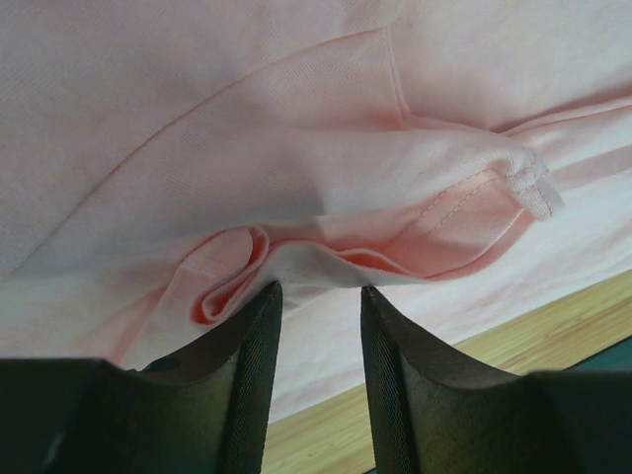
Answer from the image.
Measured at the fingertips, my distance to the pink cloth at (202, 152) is 0.069 m.
